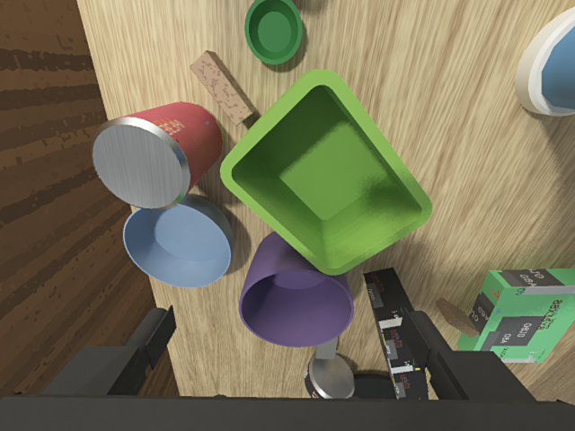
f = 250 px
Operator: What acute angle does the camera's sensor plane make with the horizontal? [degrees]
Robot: 30°.
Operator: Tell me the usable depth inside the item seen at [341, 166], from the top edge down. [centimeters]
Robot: 9.2cm.
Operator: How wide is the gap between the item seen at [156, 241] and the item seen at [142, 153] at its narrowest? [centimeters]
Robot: 2.4cm.
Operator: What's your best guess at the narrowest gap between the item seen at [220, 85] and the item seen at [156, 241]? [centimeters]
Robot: 9.8cm.
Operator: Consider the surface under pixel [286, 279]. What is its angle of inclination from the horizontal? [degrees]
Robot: 0°.
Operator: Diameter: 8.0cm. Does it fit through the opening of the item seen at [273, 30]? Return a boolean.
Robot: False
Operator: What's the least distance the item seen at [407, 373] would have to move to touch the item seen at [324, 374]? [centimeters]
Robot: 6.1cm.
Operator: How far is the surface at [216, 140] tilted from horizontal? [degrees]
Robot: 90°.
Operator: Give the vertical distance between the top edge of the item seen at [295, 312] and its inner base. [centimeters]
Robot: 9.0cm.
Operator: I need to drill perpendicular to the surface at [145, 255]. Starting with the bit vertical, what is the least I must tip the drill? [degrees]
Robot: 82°.
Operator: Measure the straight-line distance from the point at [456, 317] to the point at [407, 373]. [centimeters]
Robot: 11.1cm.
